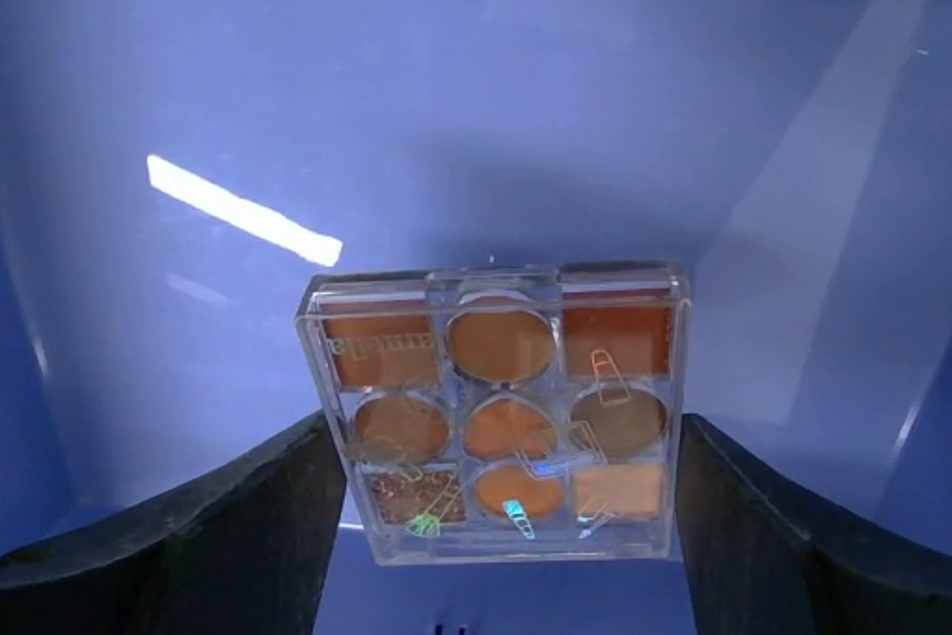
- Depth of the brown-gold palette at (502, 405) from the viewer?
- Around 12.9 cm
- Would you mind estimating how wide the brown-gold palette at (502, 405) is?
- Around 6.2 cm
